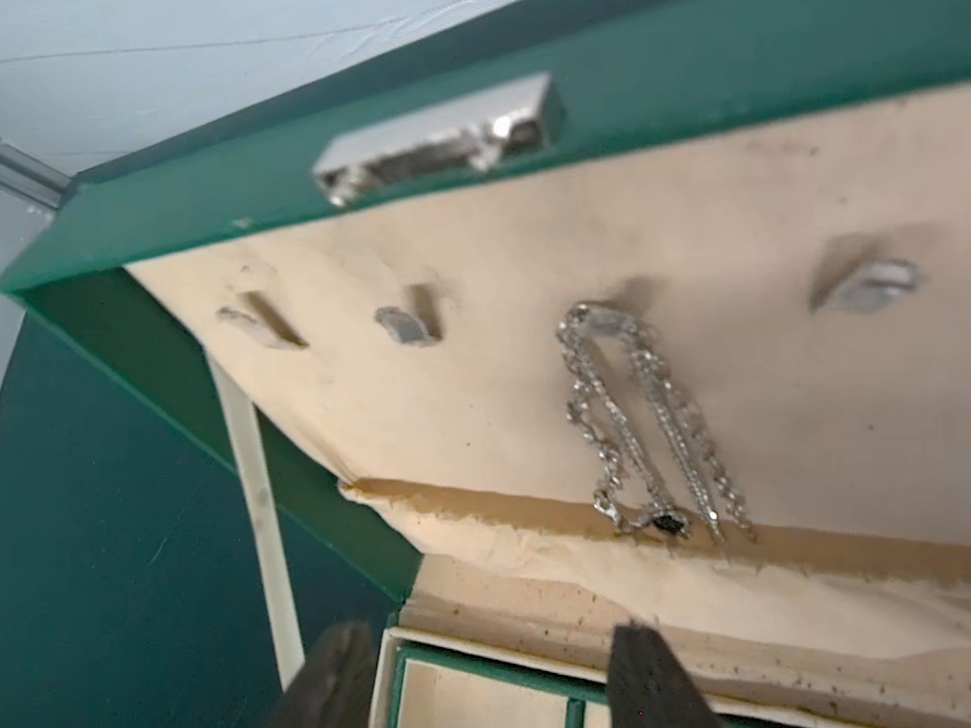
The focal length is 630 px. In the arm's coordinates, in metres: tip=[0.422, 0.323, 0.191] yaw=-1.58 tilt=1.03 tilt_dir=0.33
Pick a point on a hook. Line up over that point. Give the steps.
Hook: at (612, 320)
Going straight down, the gripper lands at: (663, 669)
Error right in the picture ≈ 0.023 m (measured parallel to the ground, though from here the point appears left of the landing spot)
Error up in the picture ≈ 0.056 m
Picture right, in the arm's axes = (cos(yaw), sin(yaw)) = (cos(-1.58), sin(-1.58)) = (-0.009, -1.000)
Picture up, in the arm's axes = (-sin(yaw), cos(yaw)) = (1.000, -0.009)
Move = error right × picture right + error up × picture up = 0.023 × (-0.009, -1.000) + 0.056 × (1.000, -0.009) = (0.056, -0.024) m
New position = tip + move = (0.422, 0.323) + (0.056, -0.024) = (0.478, 0.299) m
Distance to move = √(0.056² + (-0.024)²) = 0.061 m
Lined up already (within 0.02 m)? 0.061 ≥ 0.02, so no
